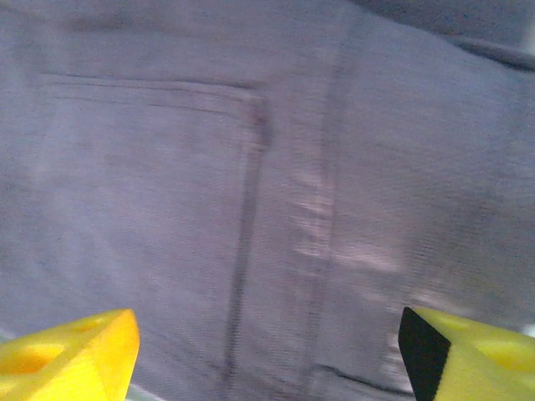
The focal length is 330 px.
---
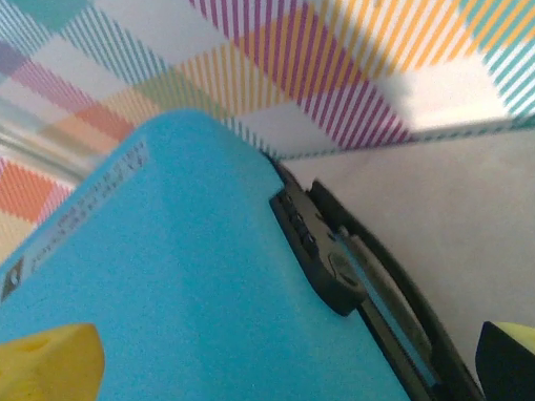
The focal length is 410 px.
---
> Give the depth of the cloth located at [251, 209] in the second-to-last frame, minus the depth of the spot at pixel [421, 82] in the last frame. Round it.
-17 centimeters
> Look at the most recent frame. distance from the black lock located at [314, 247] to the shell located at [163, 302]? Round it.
7 centimeters
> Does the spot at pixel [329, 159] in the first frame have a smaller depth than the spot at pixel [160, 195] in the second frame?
yes
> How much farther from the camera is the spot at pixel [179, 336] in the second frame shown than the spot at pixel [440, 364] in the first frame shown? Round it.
8 centimeters
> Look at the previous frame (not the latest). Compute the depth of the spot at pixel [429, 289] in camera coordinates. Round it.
12 centimeters
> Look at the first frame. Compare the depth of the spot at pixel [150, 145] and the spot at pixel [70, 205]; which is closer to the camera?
the spot at pixel [150, 145]
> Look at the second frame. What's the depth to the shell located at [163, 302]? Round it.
17 centimeters
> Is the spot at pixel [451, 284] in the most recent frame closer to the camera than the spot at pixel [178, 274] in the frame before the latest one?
no
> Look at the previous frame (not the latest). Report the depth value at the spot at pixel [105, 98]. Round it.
16 centimeters
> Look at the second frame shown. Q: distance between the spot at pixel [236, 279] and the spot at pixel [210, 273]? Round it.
1 centimeter
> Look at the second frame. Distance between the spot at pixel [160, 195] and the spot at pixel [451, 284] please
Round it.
22 centimeters
